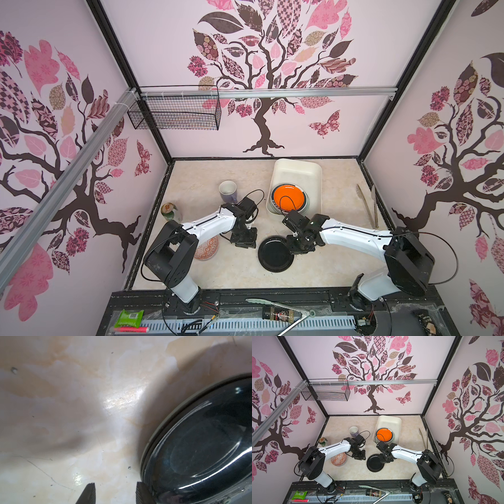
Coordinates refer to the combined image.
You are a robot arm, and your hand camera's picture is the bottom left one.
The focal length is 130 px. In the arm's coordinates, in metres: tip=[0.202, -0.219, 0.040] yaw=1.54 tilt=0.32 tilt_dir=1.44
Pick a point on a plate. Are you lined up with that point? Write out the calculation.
Plate: pixel (211, 446)
Spot straight below the gripper: (100, 457)
Gap right in the picture ≈ 0.122 m
Gap up in the picture ≈ -0.009 m (as if seen from straight overhead; perspective puts the point's pixel above the landing spot)
Picture right, in the arm's axes = (cos(yaw), sin(yaw)) = (cos(1.54), sin(1.54)) = (0.031, 1.000)
Picture up, in the arm's axes = (-sin(yaw), cos(yaw)) = (-1.000, 0.031)
Move = gap right × picture right + gap up × picture up = 0.122 × (0.031, 1.000) + (-0.009) × (-1.000, 0.031) = (0.013, 0.122) m
Target = tip + move = (0.202, -0.219) + (0.013, 0.122) = (0.215, -0.097) m
Distance to move = √(0.013² + 0.122²) = 0.123 m
Lined up (within 0.02 m)? 0.123 ≥ 0.02, so no
